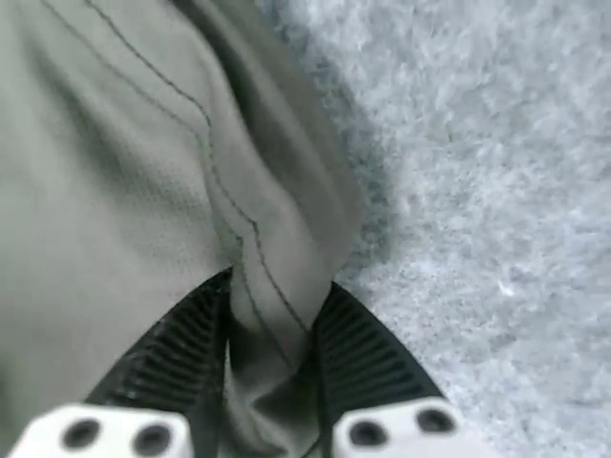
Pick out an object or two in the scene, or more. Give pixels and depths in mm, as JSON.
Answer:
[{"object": "shirt", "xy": [125, 172], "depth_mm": 118}]

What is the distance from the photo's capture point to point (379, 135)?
101 millimetres

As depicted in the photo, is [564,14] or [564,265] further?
[564,265]

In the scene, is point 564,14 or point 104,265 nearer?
point 564,14

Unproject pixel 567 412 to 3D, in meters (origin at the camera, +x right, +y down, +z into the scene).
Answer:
(0.081, 0.058, 0.132)

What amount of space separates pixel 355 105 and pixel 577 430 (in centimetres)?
12.3

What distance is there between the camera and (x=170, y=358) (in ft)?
0.30

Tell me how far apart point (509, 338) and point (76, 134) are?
0.13m

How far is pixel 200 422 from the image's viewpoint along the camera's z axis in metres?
0.08

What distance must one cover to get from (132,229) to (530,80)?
108mm

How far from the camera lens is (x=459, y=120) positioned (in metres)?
0.10

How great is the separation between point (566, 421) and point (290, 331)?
94mm

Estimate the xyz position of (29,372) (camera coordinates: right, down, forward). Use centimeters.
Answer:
(-9.5, 5.3, 15.3)

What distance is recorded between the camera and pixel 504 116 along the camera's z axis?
0.317 ft

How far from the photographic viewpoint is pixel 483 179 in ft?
0.34

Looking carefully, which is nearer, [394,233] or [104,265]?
[394,233]

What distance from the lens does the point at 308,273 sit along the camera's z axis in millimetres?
109

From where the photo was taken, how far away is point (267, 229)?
0.355 ft
